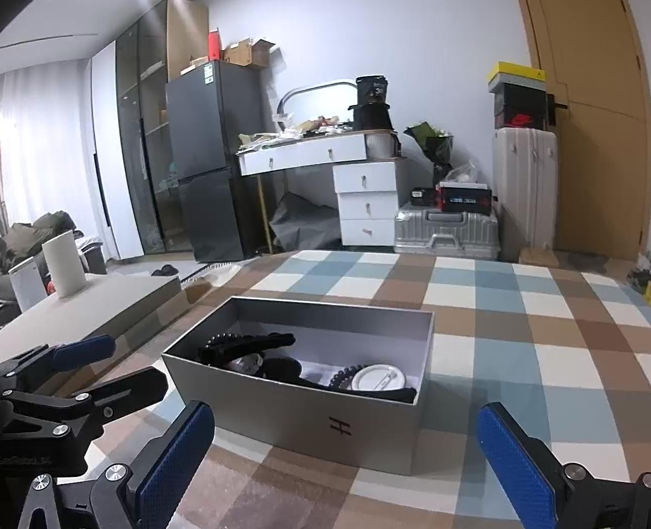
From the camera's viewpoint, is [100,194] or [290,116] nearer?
[290,116]

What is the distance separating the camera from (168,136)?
2146 millimetres

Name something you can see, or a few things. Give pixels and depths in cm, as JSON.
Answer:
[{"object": "round white disc", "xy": [379, 379], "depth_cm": 23.0}, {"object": "checked cloth", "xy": [516, 345], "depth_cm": 26.2}, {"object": "grey box", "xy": [317, 417], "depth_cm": 16.3}]

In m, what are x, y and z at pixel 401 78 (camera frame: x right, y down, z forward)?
(0.457, -1.223, 1.744)

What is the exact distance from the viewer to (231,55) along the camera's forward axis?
1.935 metres

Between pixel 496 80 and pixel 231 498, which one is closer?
pixel 231 498

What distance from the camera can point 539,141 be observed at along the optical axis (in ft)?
3.797

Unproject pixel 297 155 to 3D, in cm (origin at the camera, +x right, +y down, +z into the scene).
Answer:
(-16.2, -62.4, 172.7)

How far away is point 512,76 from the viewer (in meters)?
1.182

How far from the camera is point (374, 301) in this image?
0.388 meters

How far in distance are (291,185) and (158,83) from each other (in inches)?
57.66

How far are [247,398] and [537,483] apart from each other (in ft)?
0.556

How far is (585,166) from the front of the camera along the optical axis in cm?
143.1

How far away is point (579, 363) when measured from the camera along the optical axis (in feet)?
0.709

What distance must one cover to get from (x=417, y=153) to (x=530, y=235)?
0.881 metres

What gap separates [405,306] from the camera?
0.366m

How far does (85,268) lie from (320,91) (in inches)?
71.46

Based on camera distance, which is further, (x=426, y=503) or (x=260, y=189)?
(x=260, y=189)
